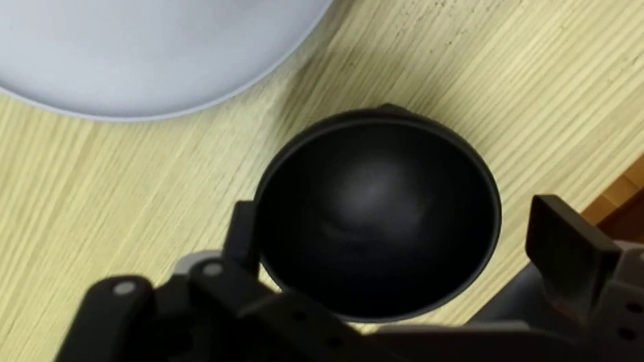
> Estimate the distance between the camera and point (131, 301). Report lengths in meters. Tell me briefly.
The camera sees point (131, 301) at a depth of 0.100 m.
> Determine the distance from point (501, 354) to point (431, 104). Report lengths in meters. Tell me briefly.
The Euclidean distance from point (501, 354) to point (431, 104) measures 0.208 m.
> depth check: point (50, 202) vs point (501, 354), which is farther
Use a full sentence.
From the camera's viewpoint, the farther of point (50, 202) and point (501, 354) is point (50, 202).
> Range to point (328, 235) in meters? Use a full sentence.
The distance from the camera to point (328, 235) comes out to 0.292 m.
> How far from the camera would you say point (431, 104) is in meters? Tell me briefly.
Point (431, 104) lies at roughly 0.282 m from the camera.
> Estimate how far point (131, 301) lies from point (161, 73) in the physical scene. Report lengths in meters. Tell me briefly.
As the crow flies, point (161, 73) to point (131, 301) is 0.193 m.
